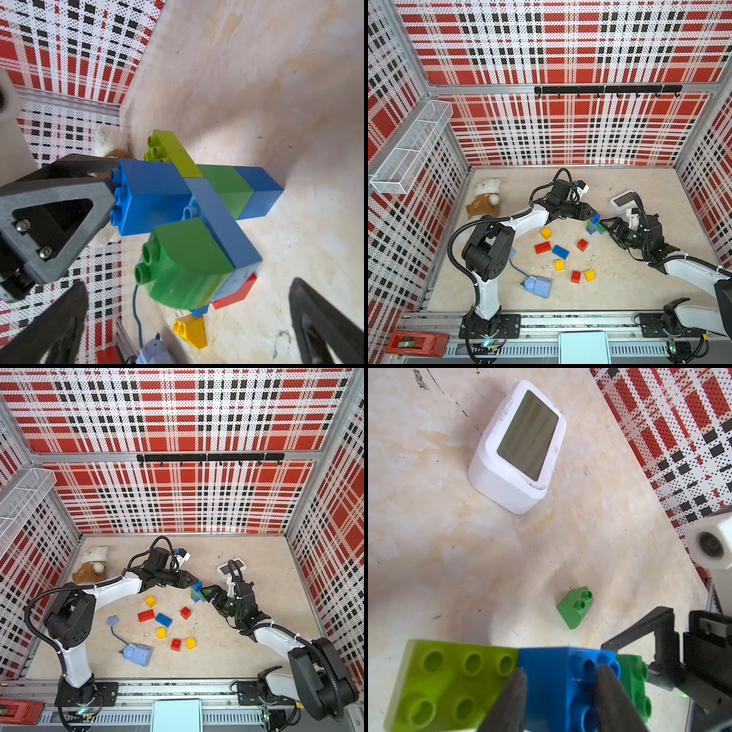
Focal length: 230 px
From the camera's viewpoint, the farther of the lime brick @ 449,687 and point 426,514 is point 426,514.
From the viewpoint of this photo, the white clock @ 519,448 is 9.1 in away.
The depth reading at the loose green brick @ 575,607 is 9.5 in.
